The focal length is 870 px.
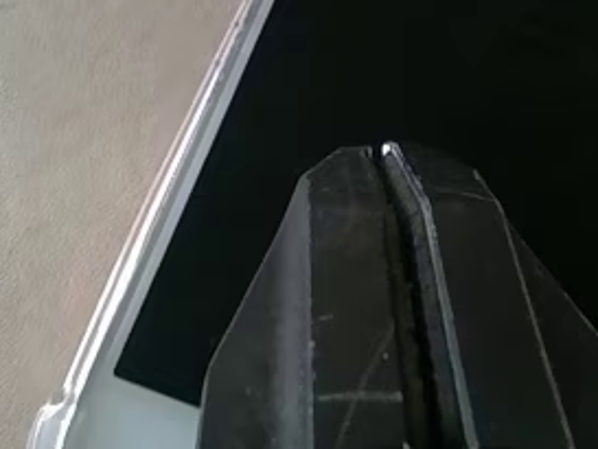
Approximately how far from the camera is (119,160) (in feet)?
0.395

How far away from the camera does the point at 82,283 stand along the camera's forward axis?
0.114 m

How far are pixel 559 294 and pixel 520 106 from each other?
0.049 m

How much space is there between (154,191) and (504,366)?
0.220 feet

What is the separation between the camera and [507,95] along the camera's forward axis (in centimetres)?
11.4

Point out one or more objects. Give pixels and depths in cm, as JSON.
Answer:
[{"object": "white smartphone", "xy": [474, 14], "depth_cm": 11.9}]

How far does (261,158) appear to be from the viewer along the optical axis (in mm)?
115

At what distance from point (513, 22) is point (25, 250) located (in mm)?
73

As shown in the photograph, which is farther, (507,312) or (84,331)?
(84,331)

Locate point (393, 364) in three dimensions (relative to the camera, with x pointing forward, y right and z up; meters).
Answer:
(0.062, 0.007, -0.010)

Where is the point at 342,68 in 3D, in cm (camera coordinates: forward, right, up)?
(11.8, 0.6, 2.2)

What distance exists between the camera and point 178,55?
126mm

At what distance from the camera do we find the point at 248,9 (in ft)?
0.405

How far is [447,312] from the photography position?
0.213 feet

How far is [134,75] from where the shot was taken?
0.126 m

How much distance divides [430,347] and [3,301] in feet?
0.226
